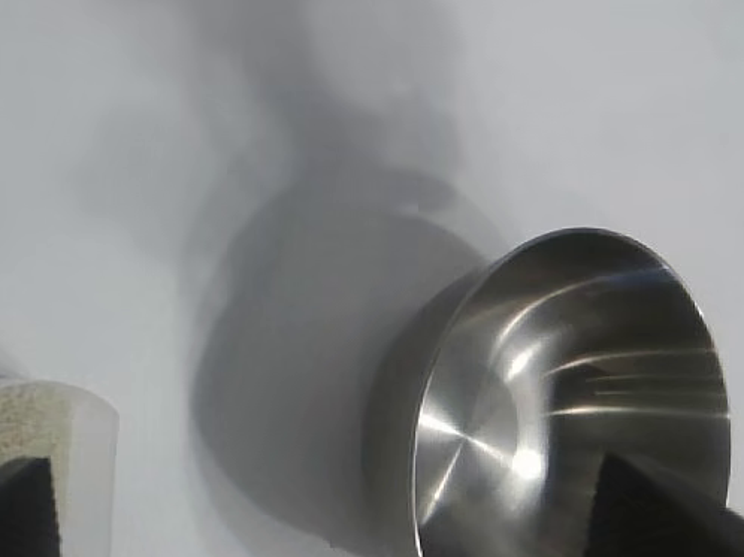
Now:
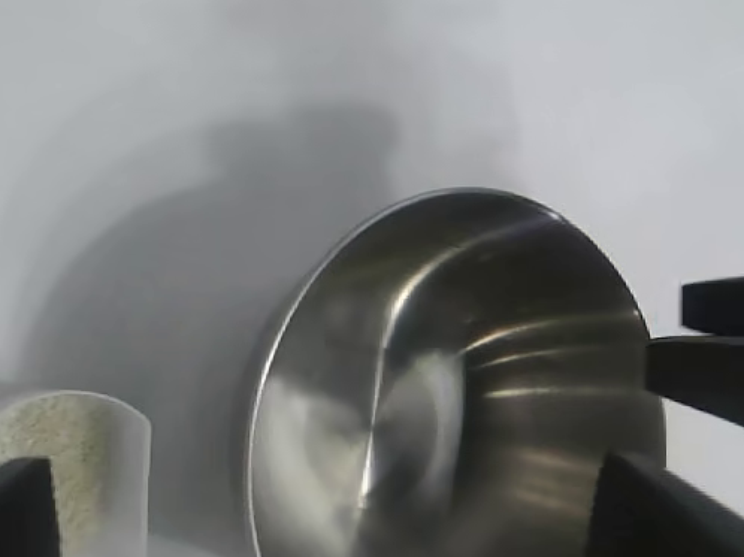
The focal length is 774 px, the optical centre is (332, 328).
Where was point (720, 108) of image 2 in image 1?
[718, 118]
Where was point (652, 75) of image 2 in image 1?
[653, 83]
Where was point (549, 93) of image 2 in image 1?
[554, 98]
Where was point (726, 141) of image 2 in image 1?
[722, 150]
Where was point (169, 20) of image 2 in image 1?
[183, 12]
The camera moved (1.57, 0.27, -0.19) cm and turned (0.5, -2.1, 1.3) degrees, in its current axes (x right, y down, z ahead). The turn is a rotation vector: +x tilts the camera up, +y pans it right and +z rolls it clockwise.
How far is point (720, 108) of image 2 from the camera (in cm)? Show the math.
Match in image 1: (718, 118)
Lens distortion: small
With the camera's turn undone = (718, 118) rotated by (-0.5, 2.1, -1.3) degrees = (748, 112)
Parallax in x = 748 − 720 = 28 px
Pixels from centre = 748 − 332 = 416 px
Depth = (focal length × move right − pixels from centre × move ahead) ÷ parallax = (774 × 1.57 − 416 × (-0.19)) ÷ 28 = (1215.18 − (-79.04)) ÷ 28 = 1294.22 ÷ 28 = 46.2 cm
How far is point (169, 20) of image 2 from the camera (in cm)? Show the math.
Match in image 1: (183, 12)
Lens distortion: small
With the camera's turn undone = (183, 12) rotated by (-0.5, 2.1, -1.3) degrees = (206, 25)
Parallax in x = 206 − 169 = 37 px
Pixels from centre = 206 − 332 = -126 px
Depth = (focal length × move right − pixels from centre × move ahead) ÷ parallax = (774 × 1.57 − (-126) × (-0.19)) ÷ 37 = (1215.18 − 23.94) ÷ 37 = 1191.24 ÷ 37 = 32.2 cm
